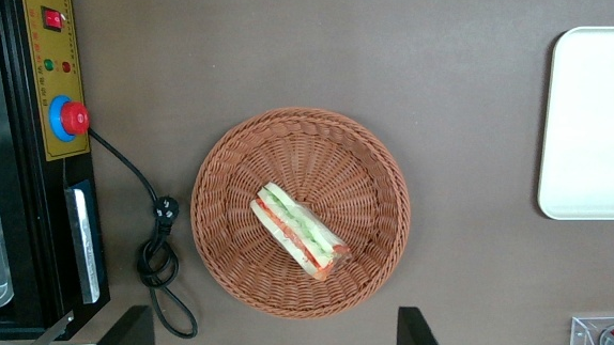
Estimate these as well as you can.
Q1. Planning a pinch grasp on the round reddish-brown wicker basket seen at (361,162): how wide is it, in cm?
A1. 29 centimetres

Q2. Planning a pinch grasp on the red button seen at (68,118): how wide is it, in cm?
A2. 3 centimetres

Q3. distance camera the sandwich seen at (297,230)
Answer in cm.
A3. 52 centimetres

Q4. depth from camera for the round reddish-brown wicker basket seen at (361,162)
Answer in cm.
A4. 58 centimetres

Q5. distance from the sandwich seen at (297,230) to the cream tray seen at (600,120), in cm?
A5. 45 centimetres

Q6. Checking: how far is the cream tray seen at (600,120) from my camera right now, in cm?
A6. 57 centimetres

